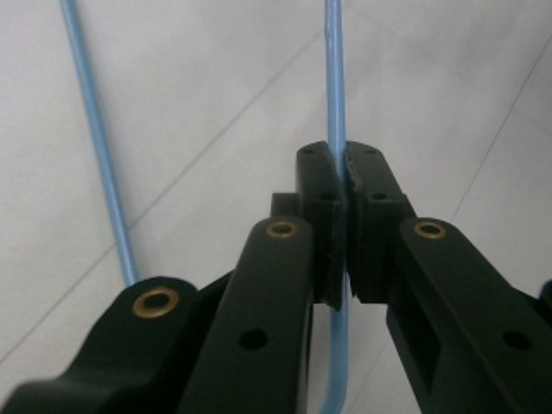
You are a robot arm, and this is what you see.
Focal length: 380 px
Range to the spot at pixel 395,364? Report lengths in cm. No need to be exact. The camera is 12 cm from the spot at pixel 395,364.
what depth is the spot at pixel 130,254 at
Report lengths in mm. Approximately 128 mm.
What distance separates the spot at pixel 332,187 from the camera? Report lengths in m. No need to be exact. It's 0.09 m away.
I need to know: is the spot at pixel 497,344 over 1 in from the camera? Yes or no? yes
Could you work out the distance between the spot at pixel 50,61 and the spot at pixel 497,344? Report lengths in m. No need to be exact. Roughly 0.18 m.
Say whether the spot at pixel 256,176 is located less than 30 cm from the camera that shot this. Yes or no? yes
